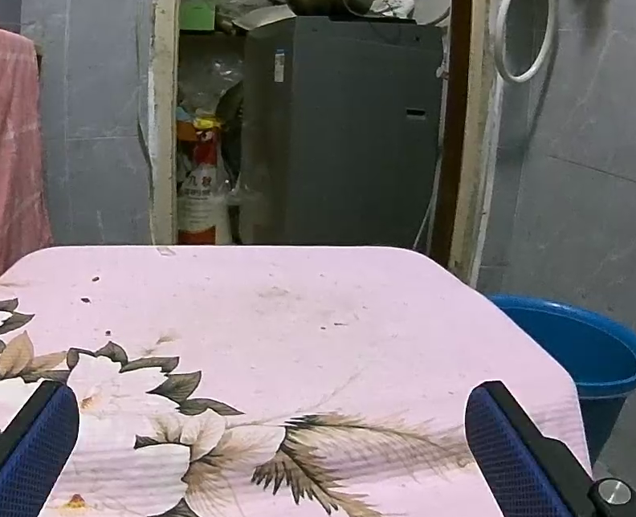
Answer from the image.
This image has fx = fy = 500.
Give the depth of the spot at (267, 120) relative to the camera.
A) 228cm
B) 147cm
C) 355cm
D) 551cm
B
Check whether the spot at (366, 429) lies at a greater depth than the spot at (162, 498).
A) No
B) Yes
B
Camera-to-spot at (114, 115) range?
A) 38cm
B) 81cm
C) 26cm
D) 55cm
B
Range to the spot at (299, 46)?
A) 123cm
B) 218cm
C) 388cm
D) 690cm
A
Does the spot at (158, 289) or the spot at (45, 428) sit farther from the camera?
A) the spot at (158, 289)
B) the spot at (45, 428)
A
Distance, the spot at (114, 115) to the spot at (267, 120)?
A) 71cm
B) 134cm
A
